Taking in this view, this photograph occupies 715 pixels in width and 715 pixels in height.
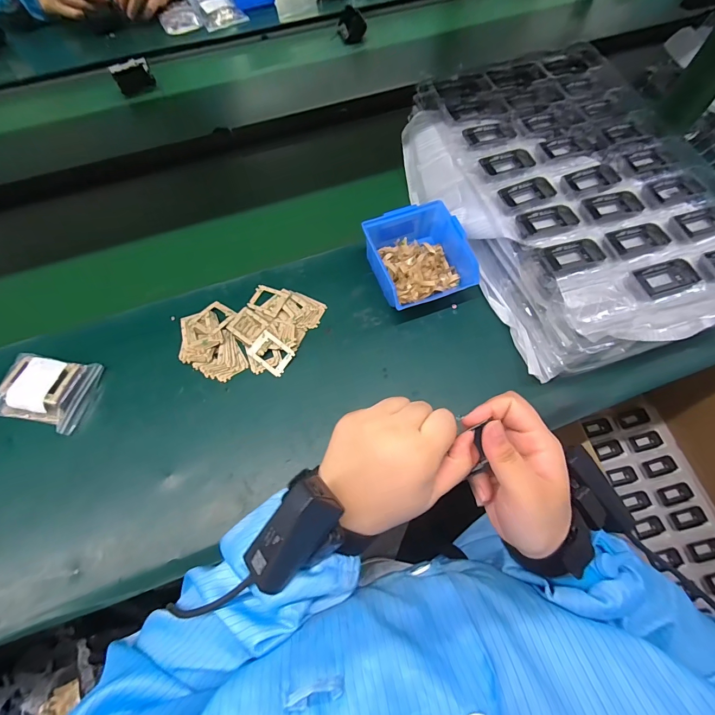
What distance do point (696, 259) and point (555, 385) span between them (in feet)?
0.706

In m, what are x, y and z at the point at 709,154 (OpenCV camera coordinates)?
(0.616, -0.354, 0.627)

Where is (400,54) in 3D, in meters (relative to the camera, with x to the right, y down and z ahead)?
(0.095, -0.674, 0.814)

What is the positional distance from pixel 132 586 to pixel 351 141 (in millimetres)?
777

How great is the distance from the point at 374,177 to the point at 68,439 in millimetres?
679

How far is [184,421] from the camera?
44.8 cm

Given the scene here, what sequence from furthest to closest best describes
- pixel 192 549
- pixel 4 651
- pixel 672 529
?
1. pixel 672 529
2. pixel 4 651
3. pixel 192 549

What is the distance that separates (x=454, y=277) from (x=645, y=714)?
0.446 meters

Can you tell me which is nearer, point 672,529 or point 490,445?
point 490,445

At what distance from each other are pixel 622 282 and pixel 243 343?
47.1cm

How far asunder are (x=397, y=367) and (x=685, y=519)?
0.795m

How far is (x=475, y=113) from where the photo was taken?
1.839 ft

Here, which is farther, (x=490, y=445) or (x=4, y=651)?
(x=4, y=651)

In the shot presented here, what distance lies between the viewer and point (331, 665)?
21.6cm

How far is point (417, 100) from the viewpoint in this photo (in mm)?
583

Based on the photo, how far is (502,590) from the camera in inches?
10.41

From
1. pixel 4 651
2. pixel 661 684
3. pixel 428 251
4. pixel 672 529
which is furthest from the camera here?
pixel 672 529

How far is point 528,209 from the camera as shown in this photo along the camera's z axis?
1.517 feet

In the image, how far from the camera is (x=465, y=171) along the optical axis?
1.675 ft

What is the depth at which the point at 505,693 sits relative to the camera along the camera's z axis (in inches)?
7.66

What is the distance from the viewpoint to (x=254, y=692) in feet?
0.671

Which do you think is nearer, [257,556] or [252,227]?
[257,556]

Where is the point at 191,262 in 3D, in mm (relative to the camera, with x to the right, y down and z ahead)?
(-327, -187, 722)
